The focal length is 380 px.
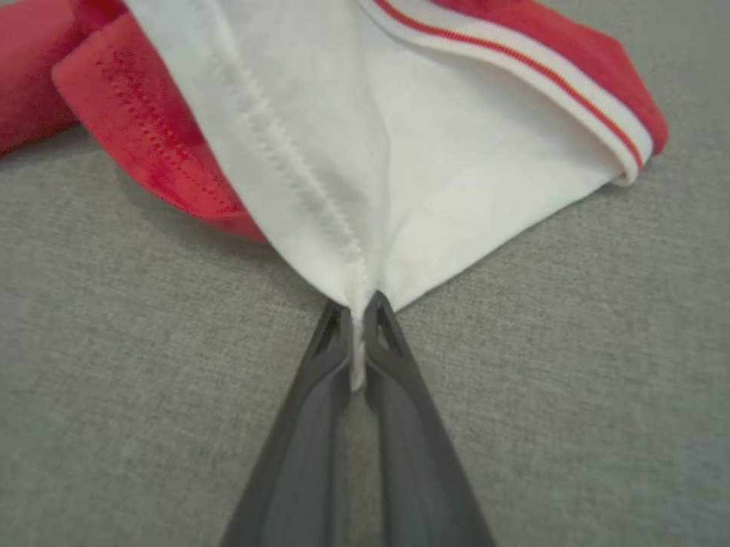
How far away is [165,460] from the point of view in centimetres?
8.1

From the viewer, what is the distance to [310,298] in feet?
0.330

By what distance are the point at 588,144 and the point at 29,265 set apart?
0.169 metres

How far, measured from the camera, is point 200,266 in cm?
10.5

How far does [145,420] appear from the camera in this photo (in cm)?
8.4

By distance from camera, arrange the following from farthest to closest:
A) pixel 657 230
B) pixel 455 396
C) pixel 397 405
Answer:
1. pixel 657 230
2. pixel 455 396
3. pixel 397 405

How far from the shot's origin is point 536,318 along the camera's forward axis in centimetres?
10.0

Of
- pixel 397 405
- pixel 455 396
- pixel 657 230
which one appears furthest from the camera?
pixel 657 230

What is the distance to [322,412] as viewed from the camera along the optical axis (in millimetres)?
66

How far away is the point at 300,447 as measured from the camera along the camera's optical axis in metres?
0.060

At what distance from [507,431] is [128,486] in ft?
0.282

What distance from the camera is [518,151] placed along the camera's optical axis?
0.110 metres

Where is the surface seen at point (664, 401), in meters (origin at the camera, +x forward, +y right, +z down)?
(0.091, 0.072, 0.031)

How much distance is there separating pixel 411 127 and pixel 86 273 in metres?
0.104

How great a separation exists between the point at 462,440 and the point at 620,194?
0.094 meters

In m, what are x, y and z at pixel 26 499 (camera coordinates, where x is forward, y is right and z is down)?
(0.077, -0.077, 0.052)

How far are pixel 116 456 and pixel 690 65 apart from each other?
0.236 meters

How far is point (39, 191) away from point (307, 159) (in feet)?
0.332

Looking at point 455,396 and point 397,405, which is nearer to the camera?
point 397,405

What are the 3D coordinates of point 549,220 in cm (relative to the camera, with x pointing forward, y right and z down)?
(11.5, 5.5, -1.6)

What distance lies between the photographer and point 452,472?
0.057 metres

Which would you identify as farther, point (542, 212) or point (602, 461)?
point (542, 212)

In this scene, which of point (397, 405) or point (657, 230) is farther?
point (657, 230)
